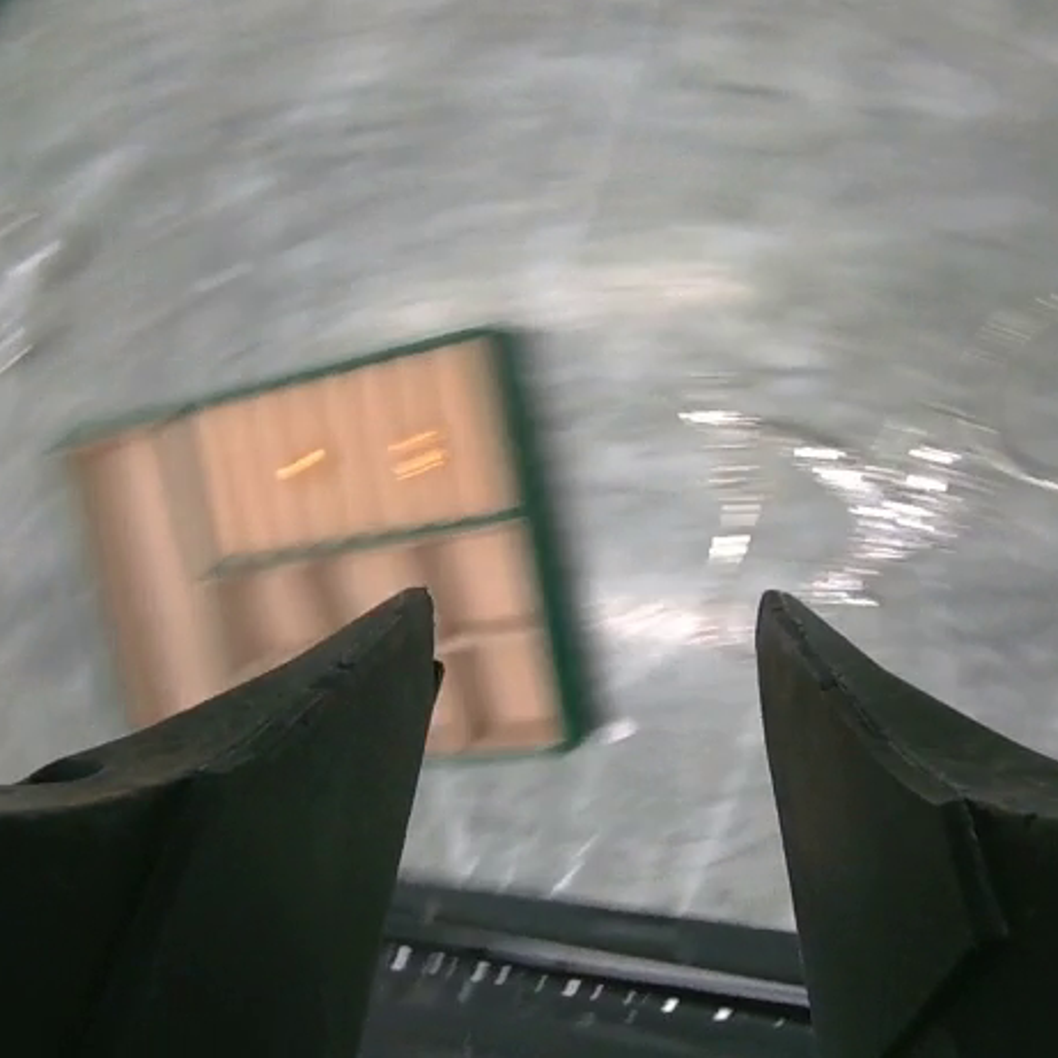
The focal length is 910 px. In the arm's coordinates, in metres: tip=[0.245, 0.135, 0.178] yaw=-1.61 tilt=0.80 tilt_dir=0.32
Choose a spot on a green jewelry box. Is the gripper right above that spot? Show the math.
Green jewelry box: pixel (253, 517)
Spot straight below the gripper: (785, 494)
Offset right in the picture ≈ -0.207 m
Offset up in the picture ≈ -0.015 m
Picture right, in the arm's axes = (cos(yaw), sin(yaw)) = (cos(-1.61), sin(-1.61)) = (-0.039, -0.999)
Picture up, in the arm's axes = (-sin(yaw), cos(yaw)) = (0.999, -0.039)
Move = offset right · picture right + offset up · picture up = -0.207 · (-0.039, -0.999) + (-0.015) · (0.999, -0.039) = (-0.007, 0.207) m
New position = tip + move = (0.245, 0.135) + (-0.007, 0.207) = (0.238, 0.342) m
Length of the move = √((-0.007)² + 0.207²) = 0.207 m
Lined up (within 0.02 m)? 0.207 ≥ 0.02, so no
